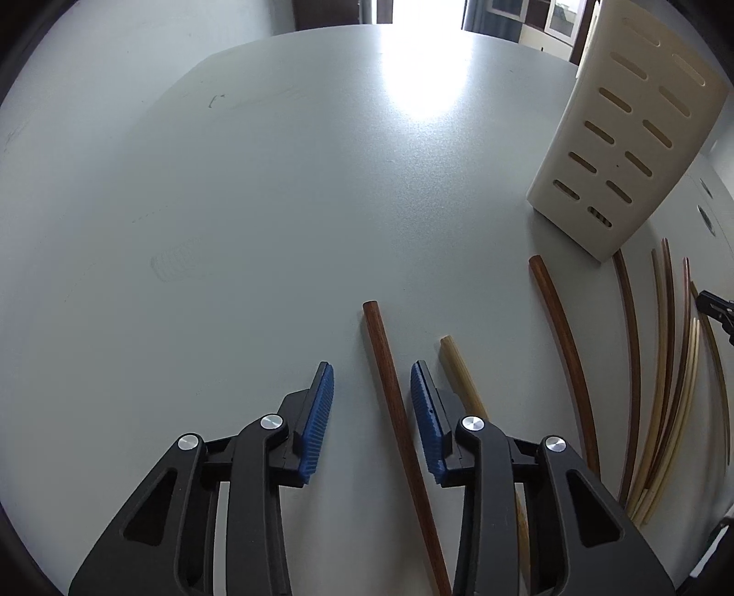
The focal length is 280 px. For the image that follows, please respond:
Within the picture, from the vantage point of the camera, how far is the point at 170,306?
154 mm

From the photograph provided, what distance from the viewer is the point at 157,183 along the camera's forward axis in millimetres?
208

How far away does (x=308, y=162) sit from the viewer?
0.648 ft

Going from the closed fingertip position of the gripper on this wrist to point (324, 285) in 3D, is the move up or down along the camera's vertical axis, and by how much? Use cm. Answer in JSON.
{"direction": "up", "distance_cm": 4.4}

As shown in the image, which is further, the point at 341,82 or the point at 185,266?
the point at 341,82

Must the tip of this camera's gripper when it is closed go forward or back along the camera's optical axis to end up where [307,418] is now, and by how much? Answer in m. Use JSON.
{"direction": "back", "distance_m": 0.046}

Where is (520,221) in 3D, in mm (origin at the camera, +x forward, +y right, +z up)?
(167, 101, 54)

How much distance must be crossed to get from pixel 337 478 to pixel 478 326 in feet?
0.355

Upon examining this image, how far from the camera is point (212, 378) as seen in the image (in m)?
0.136

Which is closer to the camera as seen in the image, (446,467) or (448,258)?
(446,467)

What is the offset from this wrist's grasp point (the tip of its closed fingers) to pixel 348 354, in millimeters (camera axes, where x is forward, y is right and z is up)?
(12, -12, 8)

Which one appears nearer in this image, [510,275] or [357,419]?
[357,419]

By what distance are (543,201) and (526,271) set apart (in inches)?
1.84

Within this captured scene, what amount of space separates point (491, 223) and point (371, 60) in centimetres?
33.3

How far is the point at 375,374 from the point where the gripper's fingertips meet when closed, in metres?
0.008

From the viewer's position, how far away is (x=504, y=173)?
0.185 metres

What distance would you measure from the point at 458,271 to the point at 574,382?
0.316 ft

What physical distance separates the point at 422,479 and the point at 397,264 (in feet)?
0.386

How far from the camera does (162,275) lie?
0.537 ft

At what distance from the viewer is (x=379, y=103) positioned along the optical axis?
232 mm

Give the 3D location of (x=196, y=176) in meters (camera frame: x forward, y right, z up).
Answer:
(0.204, -0.162, 0.116)

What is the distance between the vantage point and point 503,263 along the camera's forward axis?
15.7 centimetres

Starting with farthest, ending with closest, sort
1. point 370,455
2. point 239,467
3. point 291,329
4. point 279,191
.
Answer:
point 279,191 > point 291,329 > point 370,455 > point 239,467

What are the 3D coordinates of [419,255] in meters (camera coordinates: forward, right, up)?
(0.163, 0.028, 0.027)

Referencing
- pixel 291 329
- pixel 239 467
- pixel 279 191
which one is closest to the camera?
pixel 239 467

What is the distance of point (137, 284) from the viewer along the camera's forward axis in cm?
16.1

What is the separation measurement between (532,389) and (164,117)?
566 millimetres
